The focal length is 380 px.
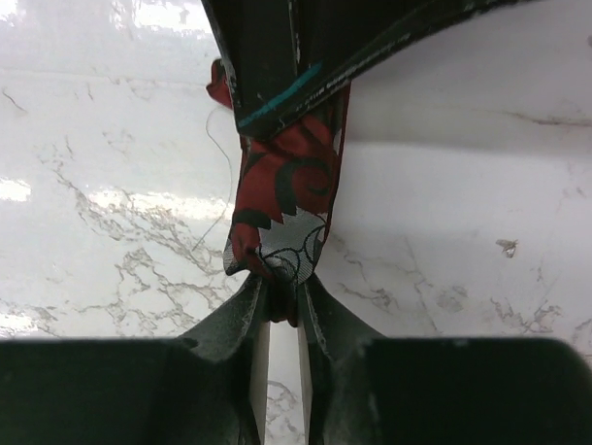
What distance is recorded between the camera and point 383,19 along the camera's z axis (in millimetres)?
93

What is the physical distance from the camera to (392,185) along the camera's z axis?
16.1 centimetres

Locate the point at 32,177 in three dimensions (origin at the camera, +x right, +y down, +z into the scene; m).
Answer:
(-0.120, -0.020, 0.169)

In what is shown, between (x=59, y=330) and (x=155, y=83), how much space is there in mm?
128

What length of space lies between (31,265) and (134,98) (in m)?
0.10

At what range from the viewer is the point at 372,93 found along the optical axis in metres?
0.15

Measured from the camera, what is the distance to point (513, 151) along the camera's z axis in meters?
0.16

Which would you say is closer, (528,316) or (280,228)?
(280,228)

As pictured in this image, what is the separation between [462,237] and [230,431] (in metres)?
0.13

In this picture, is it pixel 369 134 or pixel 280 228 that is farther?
pixel 369 134

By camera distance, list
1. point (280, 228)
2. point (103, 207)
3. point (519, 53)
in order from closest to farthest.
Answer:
point (280, 228) → point (519, 53) → point (103, 207)

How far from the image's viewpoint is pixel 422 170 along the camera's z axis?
15.9 centimetres

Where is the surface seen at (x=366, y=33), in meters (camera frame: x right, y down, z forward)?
(0.018, -0.049, 0.098)

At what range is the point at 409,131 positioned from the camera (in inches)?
6.16

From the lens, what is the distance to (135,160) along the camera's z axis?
165 millimetres

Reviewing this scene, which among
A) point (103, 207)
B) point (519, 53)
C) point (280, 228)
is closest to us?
point (280, 228)

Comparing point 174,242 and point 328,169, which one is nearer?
point 328,169

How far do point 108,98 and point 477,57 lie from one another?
0.15 meters

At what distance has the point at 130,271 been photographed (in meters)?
0.17

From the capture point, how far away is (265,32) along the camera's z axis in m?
0.11

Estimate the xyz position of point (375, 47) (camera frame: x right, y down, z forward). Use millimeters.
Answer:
(20, -45, 98)

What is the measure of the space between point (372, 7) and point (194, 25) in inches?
3.55

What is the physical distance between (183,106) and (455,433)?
0.16 metres
